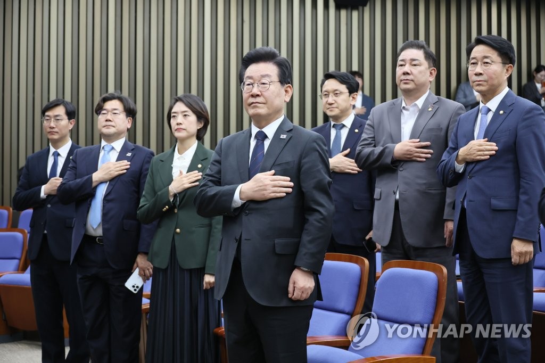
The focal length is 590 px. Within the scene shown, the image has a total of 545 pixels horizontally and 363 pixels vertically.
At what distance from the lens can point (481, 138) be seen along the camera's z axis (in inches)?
102

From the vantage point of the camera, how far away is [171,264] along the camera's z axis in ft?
9.95

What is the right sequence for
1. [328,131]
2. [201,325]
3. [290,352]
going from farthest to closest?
[328,131]
[201,325]
[290,352]

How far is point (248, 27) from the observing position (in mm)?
6625

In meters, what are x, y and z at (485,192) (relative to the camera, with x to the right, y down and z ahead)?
(0.90, 0.05, 2.48)

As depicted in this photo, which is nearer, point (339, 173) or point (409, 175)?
point (409, 175)

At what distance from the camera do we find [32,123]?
251 inches

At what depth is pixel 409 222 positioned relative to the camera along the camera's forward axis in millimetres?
2846

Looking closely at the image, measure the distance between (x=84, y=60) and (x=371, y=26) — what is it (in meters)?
3.29

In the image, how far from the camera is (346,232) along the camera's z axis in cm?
334

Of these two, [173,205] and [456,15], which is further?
[456,15]

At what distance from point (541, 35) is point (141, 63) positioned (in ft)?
15.7

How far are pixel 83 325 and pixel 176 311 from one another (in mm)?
880

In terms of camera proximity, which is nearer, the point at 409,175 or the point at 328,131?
the point at 409,175

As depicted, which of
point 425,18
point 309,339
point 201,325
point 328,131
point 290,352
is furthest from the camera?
point 425,18

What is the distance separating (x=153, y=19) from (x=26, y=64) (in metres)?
1.46

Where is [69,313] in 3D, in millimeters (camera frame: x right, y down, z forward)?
(-1240, 808, 3582)

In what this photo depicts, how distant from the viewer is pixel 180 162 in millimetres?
3180

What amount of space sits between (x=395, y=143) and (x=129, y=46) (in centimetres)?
428

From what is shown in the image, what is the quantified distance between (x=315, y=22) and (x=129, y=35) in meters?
2.11

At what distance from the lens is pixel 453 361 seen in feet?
9.41

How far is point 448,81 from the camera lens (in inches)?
278

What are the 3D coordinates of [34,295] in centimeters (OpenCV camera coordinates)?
(-150, 72, 370)
